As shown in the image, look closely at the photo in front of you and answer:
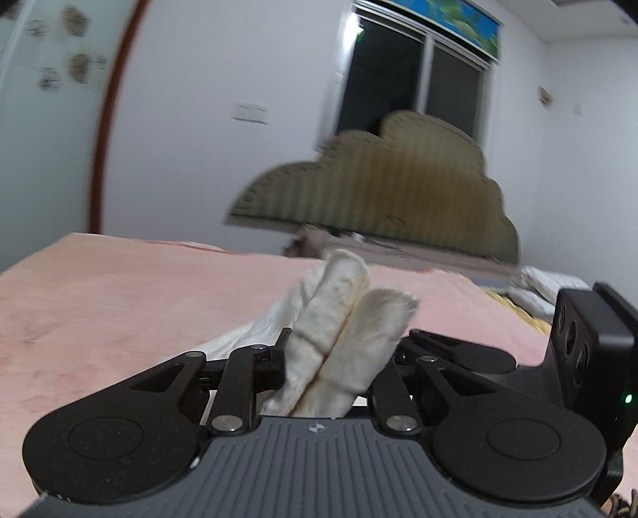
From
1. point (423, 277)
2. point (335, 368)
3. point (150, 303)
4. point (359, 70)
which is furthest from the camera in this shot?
point (359, 70)

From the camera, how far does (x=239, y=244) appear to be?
1482mm

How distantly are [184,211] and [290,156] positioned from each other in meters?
0.595

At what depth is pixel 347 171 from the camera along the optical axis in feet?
4.748

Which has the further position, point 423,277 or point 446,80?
point 446,80

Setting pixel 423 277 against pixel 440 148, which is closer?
pixel 423 277

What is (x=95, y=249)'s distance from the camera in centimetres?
52.3

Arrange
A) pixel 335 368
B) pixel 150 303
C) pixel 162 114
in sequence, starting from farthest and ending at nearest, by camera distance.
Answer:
pixel 162 114 → pixel 150 303 → pixel 335 368

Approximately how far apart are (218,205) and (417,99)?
1.258m

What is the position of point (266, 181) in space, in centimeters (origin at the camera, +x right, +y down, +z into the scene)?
(-24.5, -42.1, 138.7)

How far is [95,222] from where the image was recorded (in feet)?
4.004

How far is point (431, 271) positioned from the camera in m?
0.952

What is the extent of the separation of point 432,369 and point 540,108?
2533 millimetres

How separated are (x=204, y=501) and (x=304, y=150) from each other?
4.967ft

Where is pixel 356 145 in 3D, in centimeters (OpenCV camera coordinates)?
(19.9, -62.4, 141.5)

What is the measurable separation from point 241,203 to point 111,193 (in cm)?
71.7

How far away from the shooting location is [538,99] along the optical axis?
59.43 inches

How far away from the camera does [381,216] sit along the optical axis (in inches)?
61.16

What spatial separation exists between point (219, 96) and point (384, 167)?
0.926 m

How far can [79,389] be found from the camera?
0.686ft

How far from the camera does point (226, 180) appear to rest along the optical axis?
1.369m

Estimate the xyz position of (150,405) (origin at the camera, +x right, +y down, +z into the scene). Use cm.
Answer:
(-4.2, 3.5, 6.1)

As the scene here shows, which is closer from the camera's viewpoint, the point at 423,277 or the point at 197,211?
the point at 423,277
